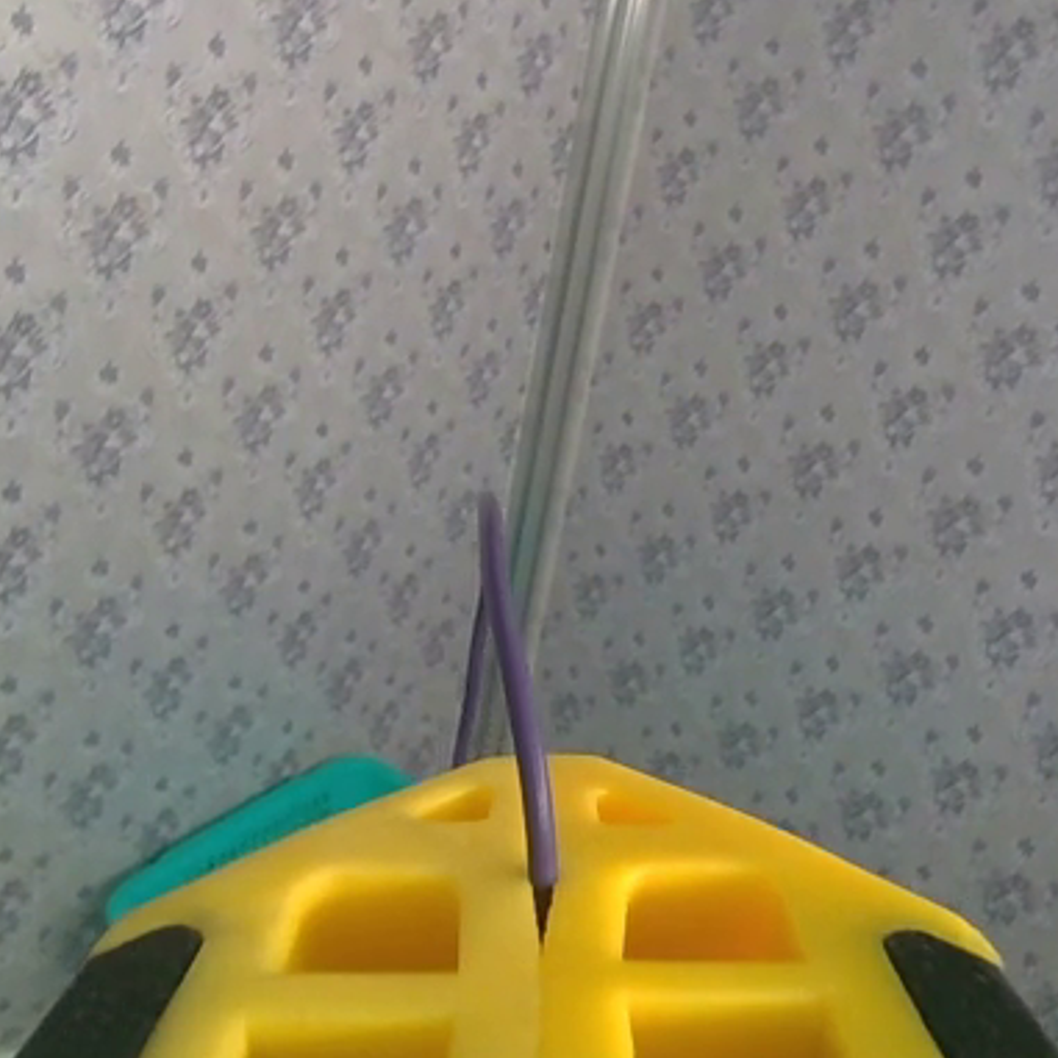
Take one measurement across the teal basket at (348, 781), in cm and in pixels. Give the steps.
Actual span ≈ 24.1 cm
Edge pixels: (108, 894), (388, 764)
Span in the image = √((388 − 108)² + (894 − 764)²) = 309 px
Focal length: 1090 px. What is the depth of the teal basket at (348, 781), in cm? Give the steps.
Depth = focal length × actual span ÷ span in the image = 1090 × 24.1 ÷ 309 = 85.0 cm
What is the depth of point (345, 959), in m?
0.074
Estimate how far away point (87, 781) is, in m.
0.736
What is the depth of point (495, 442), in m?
0.973
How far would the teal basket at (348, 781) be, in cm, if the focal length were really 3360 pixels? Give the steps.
Depth = focal length × actual span ÷ span in the image = 3360 × 24.1 ÷ 309 = 262.1 cm
